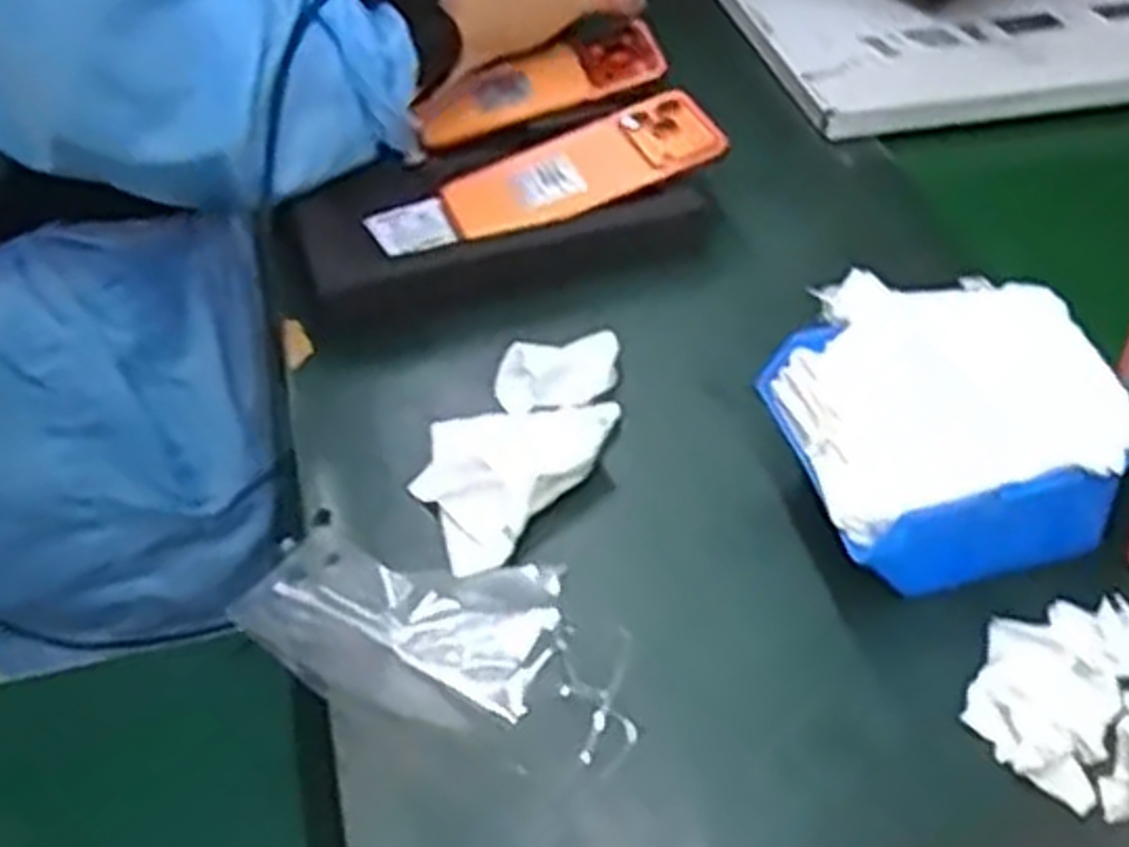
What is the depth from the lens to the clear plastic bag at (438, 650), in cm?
56.6
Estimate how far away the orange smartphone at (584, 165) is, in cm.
79.9
